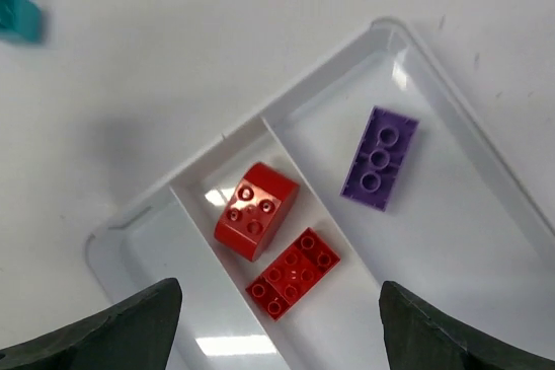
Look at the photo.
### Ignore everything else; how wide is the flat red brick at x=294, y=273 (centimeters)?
3.1 centimeters

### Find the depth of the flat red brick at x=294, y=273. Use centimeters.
27.2 centimeters

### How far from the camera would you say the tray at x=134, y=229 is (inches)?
12.0 inches

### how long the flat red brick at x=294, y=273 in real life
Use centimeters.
6.3 centimeters

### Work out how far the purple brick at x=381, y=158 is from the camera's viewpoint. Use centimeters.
26.5 centimeters

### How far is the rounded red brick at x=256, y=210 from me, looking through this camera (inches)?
10.2 inches

